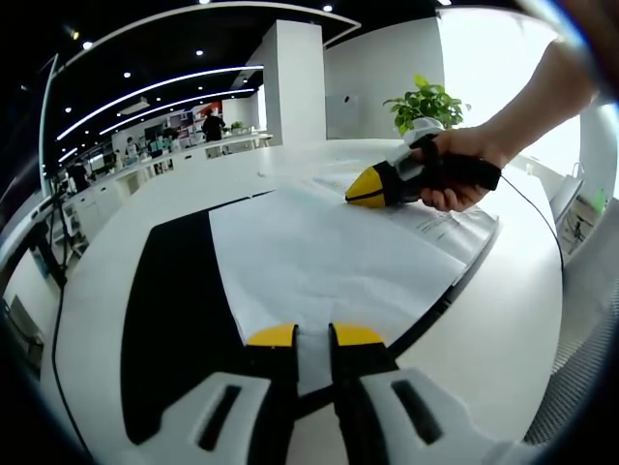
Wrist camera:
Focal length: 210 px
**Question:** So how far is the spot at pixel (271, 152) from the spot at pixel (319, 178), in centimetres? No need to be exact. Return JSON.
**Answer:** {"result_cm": 53}

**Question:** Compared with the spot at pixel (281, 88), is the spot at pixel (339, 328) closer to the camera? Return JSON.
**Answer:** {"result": true}

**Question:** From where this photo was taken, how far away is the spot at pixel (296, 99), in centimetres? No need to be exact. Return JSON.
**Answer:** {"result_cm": 243}

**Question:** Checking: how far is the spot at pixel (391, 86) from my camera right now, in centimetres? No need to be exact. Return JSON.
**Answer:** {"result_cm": 220}

